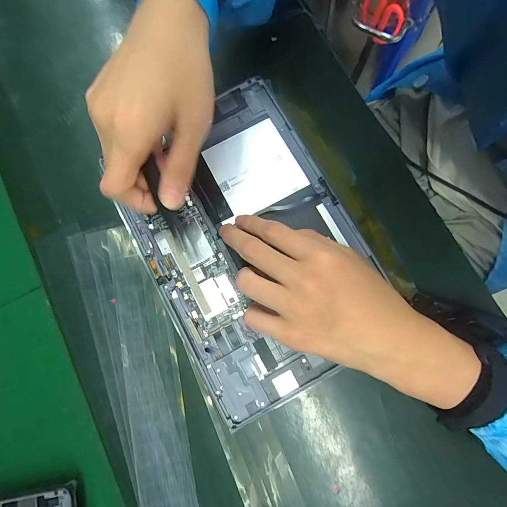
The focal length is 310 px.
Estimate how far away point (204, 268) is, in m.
0.252
